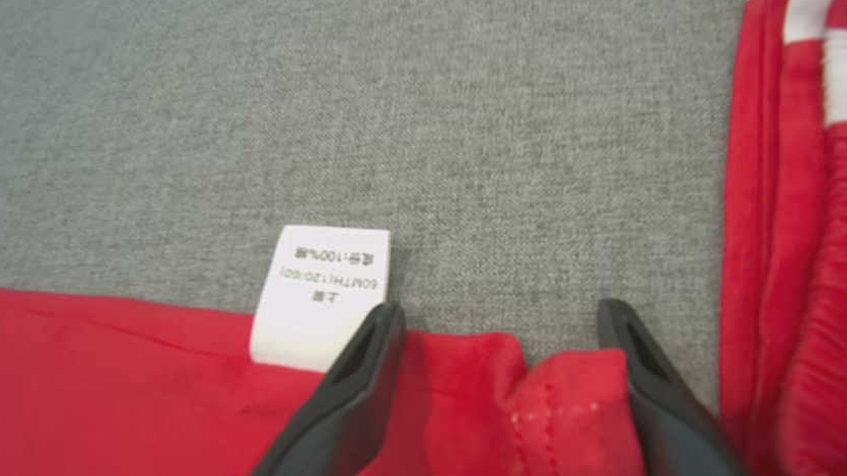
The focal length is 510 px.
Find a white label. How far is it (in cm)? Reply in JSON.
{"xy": [323, 290], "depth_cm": 10.9}
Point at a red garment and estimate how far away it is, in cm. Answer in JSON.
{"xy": [55, 423], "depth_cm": 11.5}
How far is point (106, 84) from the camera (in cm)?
15.5
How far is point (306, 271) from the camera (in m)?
0.112
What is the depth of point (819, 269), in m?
0.078
